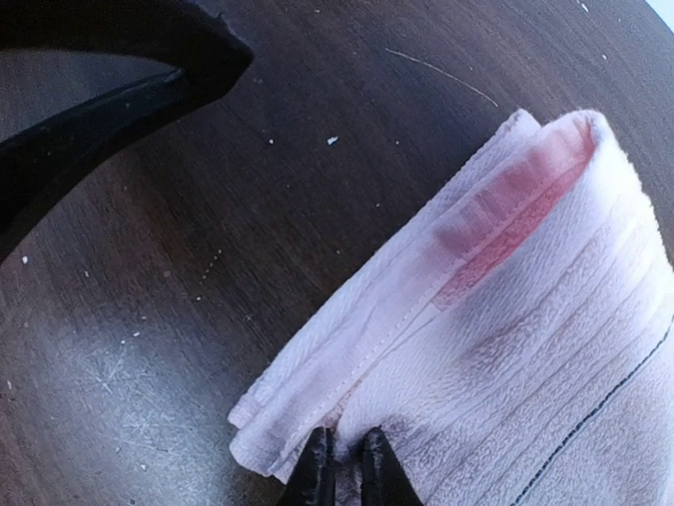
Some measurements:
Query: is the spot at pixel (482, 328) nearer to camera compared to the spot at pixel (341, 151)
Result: Yes.
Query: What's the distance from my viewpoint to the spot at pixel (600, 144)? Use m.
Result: 0.087 metres.
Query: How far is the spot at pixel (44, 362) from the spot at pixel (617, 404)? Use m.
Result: 0.220 metres.
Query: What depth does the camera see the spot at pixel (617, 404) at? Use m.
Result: 0.106 metres.
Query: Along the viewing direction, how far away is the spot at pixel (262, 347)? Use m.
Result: 0.105 metres.
